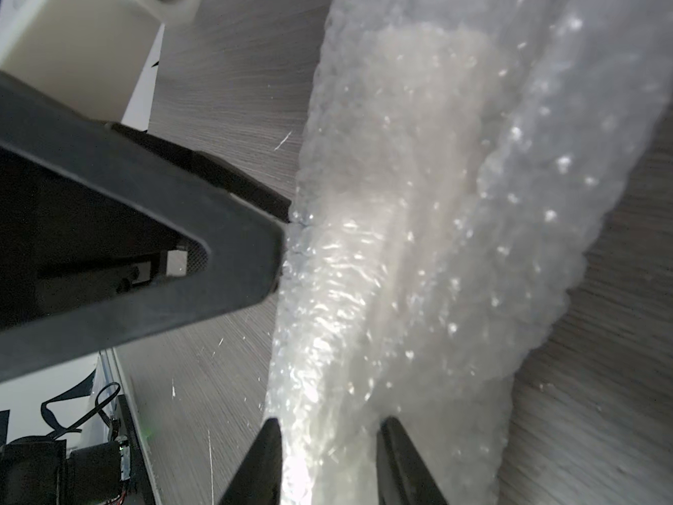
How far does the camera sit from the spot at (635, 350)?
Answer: 0.10 m from the camera.
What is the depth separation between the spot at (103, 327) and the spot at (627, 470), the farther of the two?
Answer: Around 0.03 m, I think.
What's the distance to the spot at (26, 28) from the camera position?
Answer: 0.09 m.
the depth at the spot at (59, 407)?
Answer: Approximately 0.69 m.
